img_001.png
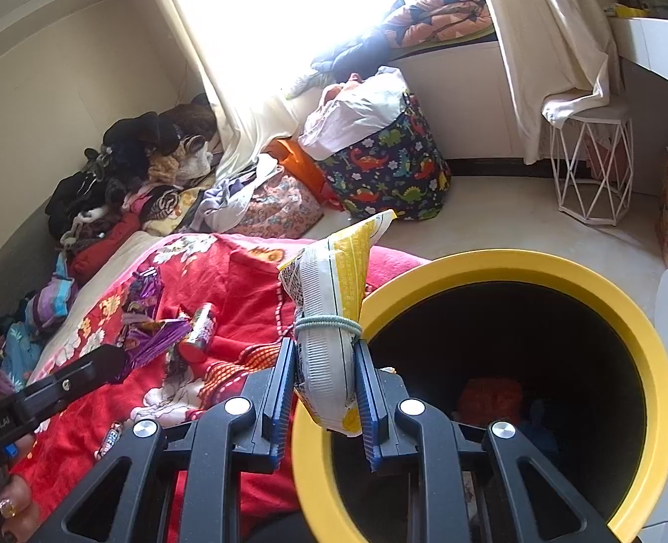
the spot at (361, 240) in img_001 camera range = 0.14 m
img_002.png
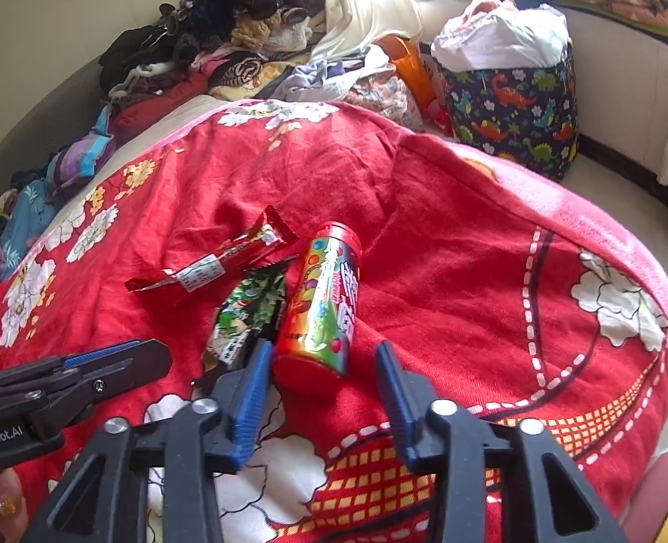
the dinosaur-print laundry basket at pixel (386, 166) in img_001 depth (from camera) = 1.09 m
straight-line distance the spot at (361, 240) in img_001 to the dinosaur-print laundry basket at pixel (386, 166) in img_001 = 1.04 m
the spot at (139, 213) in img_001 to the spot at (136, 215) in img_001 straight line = 0.02 m
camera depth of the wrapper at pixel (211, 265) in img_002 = 0.17 m
